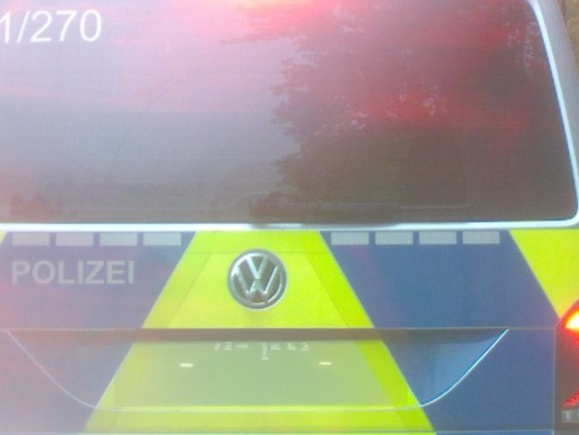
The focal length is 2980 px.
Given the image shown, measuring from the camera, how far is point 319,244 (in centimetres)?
699

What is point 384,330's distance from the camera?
276 inches

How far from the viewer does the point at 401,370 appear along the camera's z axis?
23.1 ft

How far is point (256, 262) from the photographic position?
700cm

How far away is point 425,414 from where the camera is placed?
7.01m

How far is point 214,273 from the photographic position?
6997 millimetres

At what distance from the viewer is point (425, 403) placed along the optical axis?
7010 mm
